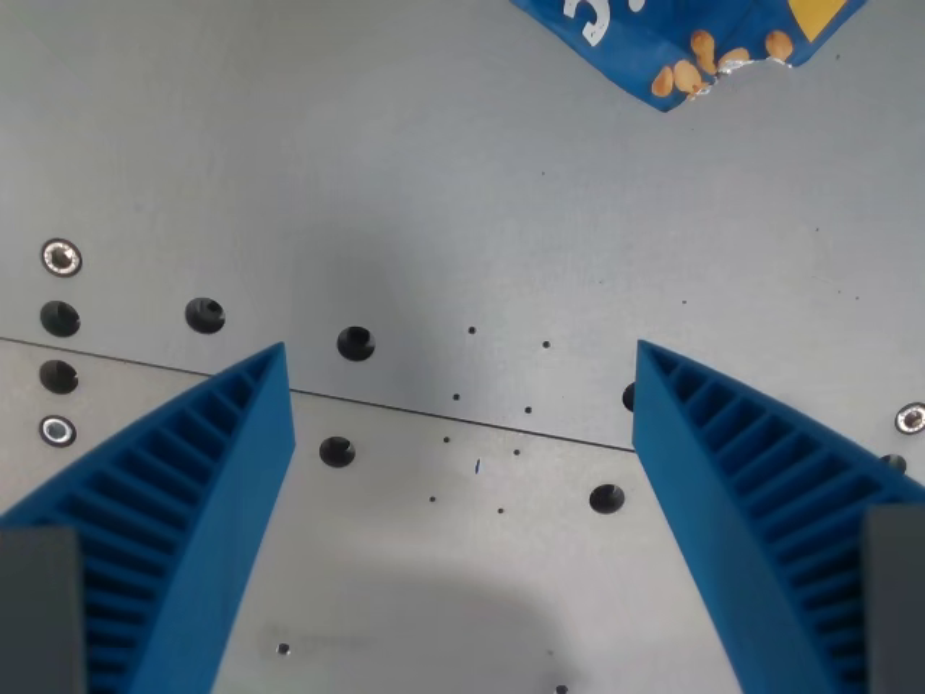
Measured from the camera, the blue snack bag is 0.332 metres away.
